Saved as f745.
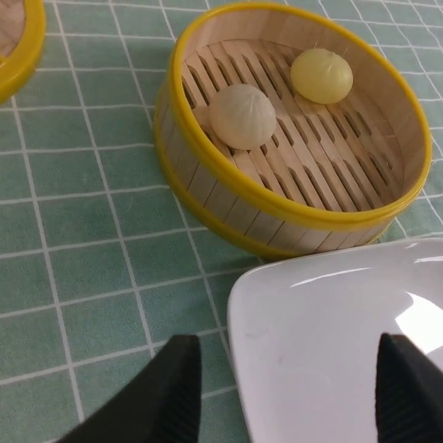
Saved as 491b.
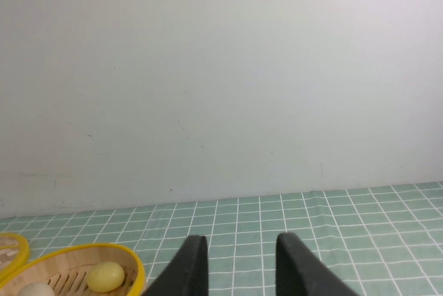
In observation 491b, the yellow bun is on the left.
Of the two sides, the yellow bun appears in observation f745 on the right.
